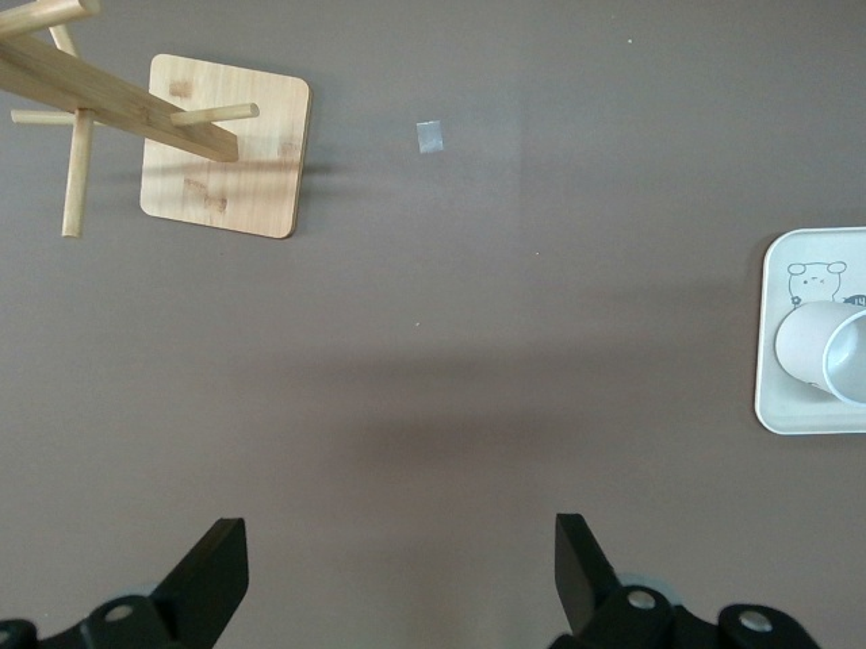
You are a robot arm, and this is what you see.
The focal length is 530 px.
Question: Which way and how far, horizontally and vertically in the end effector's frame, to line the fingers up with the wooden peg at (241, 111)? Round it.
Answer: Go 0.13m left and 0.20m up.

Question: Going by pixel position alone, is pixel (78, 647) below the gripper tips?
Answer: Yes.

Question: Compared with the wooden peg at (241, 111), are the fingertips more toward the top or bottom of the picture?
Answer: The fingertips are closer to the bottom edge than the wooden peg at (241, 111).

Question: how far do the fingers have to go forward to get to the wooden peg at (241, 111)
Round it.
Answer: 0.24m in the pointing direction.

